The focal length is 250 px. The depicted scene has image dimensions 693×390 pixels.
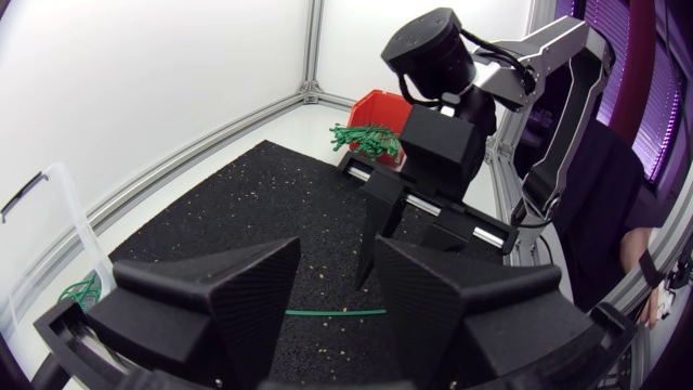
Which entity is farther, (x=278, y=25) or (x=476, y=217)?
(x=278, y=25)

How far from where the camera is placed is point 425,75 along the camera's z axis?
0.158 meters

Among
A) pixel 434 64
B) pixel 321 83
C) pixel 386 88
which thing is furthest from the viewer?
pixel 321 83

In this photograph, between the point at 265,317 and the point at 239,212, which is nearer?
the point at 265,317

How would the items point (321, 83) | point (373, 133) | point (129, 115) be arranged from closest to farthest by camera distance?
point (129, 115) → point (373, 133) → point (321, 83)

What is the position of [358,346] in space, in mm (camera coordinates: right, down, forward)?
(27, 201, 240)

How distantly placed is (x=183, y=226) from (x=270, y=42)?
566 mm

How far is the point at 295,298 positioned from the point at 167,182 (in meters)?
0.379

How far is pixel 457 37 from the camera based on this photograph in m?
0.141

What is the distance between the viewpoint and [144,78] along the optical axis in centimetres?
34.4

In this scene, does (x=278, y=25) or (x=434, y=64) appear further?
(x=278, y=25)

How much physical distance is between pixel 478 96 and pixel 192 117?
57.3cm

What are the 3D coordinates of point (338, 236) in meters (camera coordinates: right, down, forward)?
(0.003, 0.095, 0.380)

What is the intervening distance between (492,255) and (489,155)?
41.5 centimetres

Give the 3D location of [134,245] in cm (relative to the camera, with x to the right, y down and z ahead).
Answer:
(-33.0, 11.3, 29.0)

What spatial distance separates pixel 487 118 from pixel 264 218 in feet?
1.146

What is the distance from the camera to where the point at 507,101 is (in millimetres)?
176

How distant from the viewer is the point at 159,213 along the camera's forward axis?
1.167ft

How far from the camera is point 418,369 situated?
0.053 m

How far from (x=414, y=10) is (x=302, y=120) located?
1.657 feet

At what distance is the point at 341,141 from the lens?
0.457 m

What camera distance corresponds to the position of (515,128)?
1.981 feet

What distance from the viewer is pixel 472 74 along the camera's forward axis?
165mm
